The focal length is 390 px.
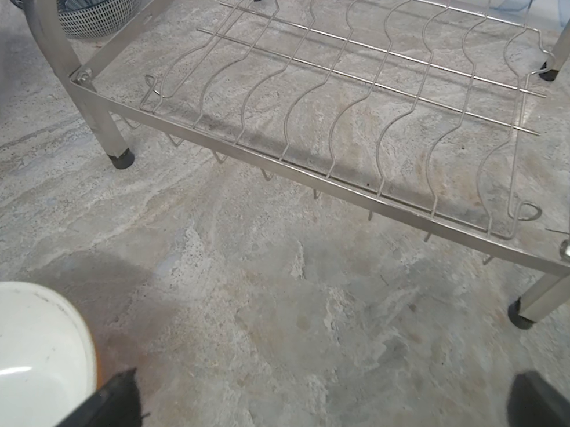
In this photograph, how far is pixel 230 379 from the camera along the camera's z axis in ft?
0.804

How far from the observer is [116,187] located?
1.030 feet

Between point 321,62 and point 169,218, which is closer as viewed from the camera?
point 169,218

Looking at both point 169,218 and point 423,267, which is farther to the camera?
point 169,218

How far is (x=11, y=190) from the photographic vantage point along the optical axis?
31.9cm

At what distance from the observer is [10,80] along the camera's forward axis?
0.376 m

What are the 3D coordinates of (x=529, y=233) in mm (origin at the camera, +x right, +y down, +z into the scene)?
(179, 13, 269)

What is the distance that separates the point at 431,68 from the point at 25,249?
0.358 meters

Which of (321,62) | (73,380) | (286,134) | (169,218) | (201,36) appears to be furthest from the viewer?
(201,36)

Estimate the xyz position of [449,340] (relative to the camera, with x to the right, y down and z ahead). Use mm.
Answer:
(104, 74, 243)

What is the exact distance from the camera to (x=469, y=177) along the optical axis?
294 millimetres

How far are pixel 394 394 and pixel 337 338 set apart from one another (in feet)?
0.144

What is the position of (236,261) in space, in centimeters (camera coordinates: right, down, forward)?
(-3.1, 2.9, 27.8)

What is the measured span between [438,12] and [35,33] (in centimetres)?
36.5

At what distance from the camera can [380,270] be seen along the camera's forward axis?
0.874 feet

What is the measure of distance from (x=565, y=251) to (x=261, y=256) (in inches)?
7.17

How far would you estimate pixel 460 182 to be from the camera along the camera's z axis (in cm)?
29.2

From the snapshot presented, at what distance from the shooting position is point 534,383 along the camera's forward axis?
0.273 feet

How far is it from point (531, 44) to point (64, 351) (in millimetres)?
454

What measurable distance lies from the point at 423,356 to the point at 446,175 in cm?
13.0

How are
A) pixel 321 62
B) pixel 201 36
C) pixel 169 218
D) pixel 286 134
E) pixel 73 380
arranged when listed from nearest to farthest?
pixel 73 380 → pixel 169 218 → pixel 286 134 → pixel 321 62 → pixel 201 36

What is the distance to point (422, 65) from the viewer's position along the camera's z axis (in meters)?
0.354
